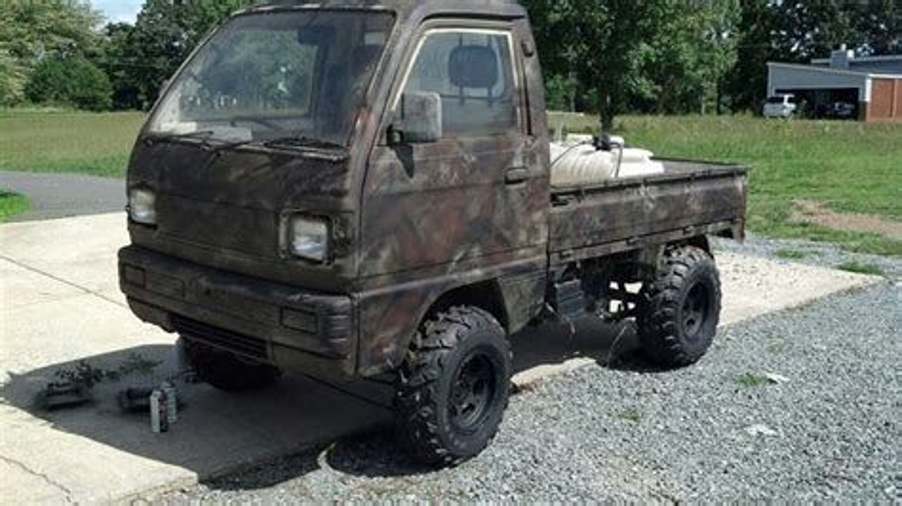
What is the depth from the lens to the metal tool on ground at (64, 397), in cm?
583.6
